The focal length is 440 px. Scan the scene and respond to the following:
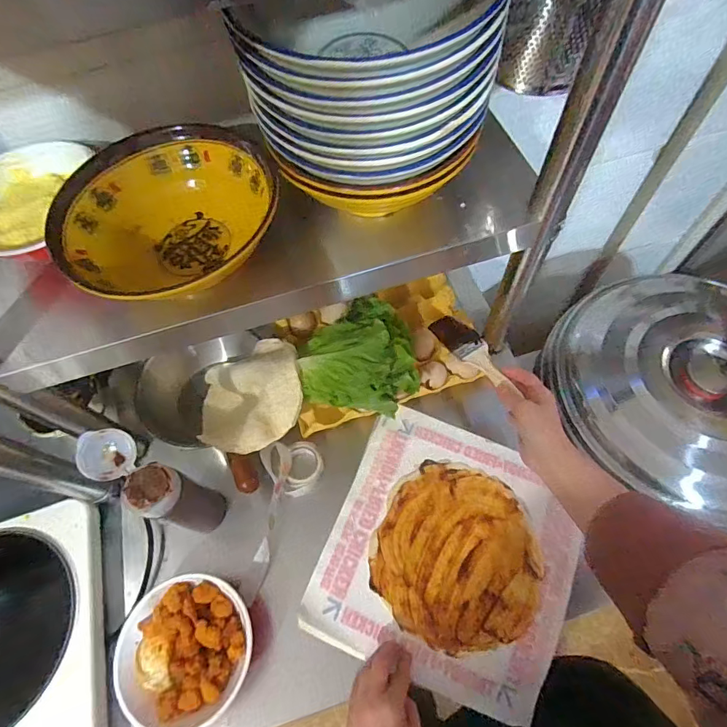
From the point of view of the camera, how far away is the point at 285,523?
1.888ft

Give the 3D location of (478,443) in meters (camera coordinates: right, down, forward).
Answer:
(0.152, 0.106, 0.579)

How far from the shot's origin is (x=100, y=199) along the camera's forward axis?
403mm

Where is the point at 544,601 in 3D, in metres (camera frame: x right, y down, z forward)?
(0.205, 0.269, 0.493)

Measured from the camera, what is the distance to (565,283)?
0.967 meters

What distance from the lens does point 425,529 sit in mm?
533

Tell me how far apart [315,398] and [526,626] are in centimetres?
35.2

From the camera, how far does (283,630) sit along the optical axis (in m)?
0.530

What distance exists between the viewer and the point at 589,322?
0.685m

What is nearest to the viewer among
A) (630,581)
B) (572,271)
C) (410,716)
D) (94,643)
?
(630,581)

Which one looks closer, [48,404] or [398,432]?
[48,404]

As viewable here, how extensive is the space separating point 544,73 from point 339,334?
34.9 cm

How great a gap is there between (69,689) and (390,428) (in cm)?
44.6

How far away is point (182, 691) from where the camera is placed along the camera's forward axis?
0.449 m

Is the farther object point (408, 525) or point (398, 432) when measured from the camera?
point (398, 432)

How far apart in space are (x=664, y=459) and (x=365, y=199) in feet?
1.745

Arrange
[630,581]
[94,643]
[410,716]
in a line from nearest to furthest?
[630,581], [410,716], [94,643]

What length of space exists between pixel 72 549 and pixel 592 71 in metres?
0.697

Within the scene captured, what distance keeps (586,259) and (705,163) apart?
27.2 centimetres

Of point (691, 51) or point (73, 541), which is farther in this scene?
point (691, 51)

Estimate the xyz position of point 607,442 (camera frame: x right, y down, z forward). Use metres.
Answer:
(0.347, 0.112, 0.618)

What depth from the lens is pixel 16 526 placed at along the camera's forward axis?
527 millimetres

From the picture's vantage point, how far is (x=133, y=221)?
421 millimetres
